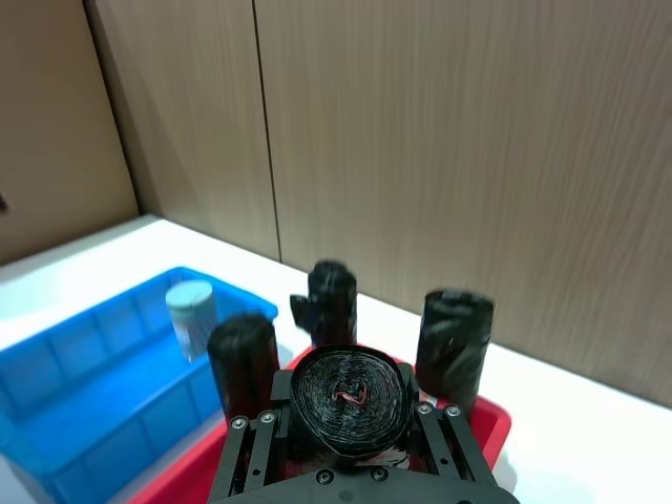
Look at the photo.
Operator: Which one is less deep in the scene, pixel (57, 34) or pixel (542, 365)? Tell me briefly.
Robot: Looks like pixel (542, 365).
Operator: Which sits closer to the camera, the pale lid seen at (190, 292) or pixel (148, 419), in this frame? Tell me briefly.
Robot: Pixel (148, 419), by the look of it.
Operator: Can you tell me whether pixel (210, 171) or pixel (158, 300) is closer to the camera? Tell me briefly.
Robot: Pixel (158, 300).
